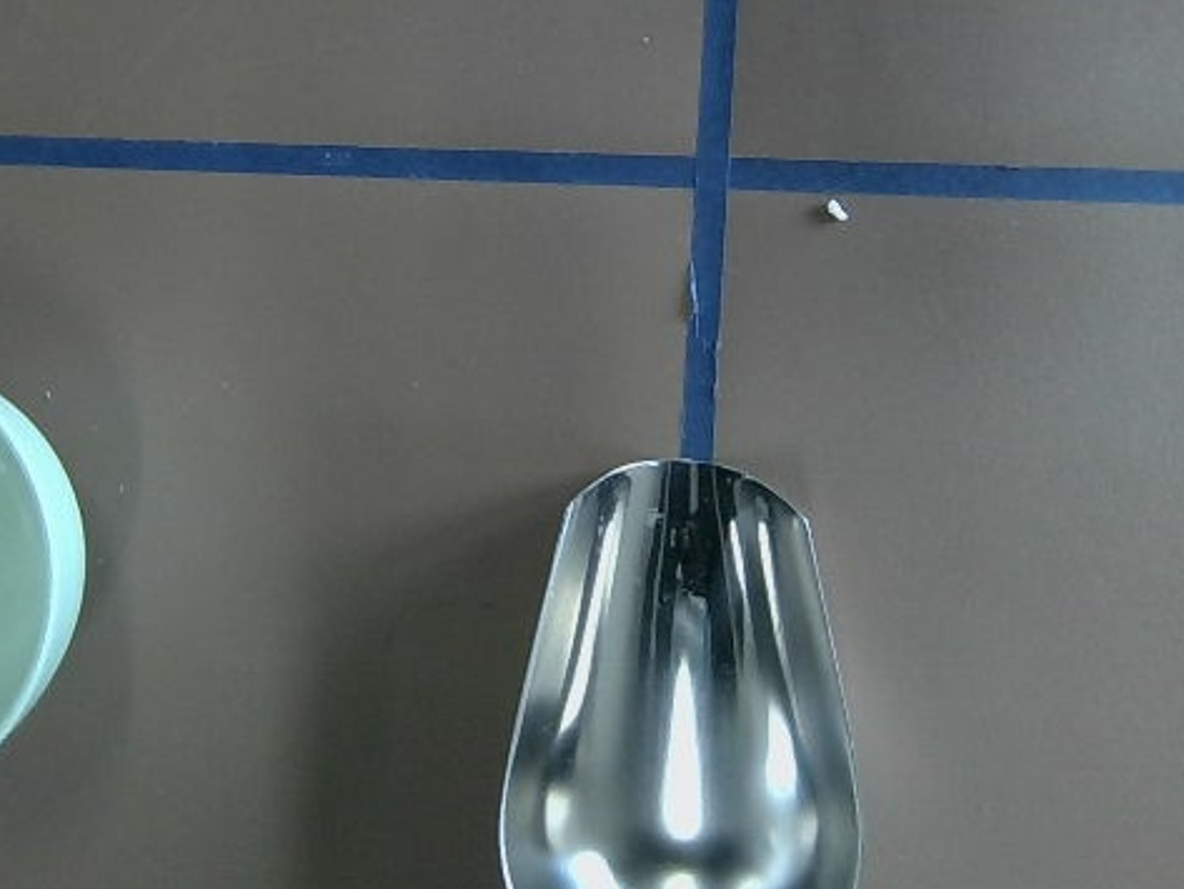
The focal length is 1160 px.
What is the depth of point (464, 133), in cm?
37.1
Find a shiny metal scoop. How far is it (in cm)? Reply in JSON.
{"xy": [679, 780], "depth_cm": 32.4}
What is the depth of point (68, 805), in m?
0.376
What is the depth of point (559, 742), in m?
0.327
